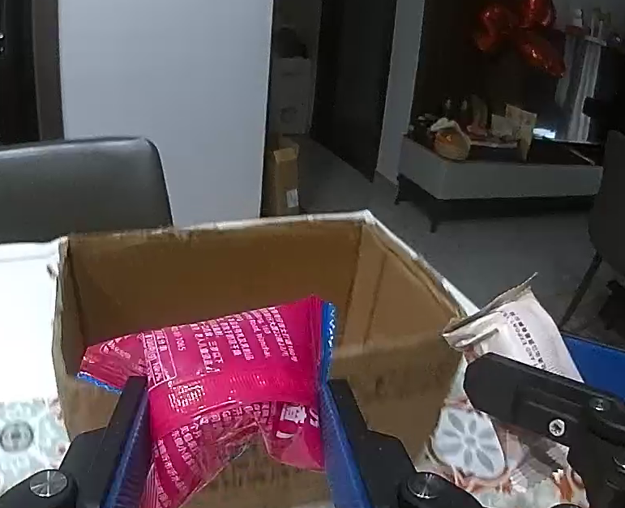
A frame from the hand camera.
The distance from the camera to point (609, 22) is 2.8 meters.
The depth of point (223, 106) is 1.4 meters.
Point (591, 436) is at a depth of 0.1 meters.
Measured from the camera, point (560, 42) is 2.6 meters away.
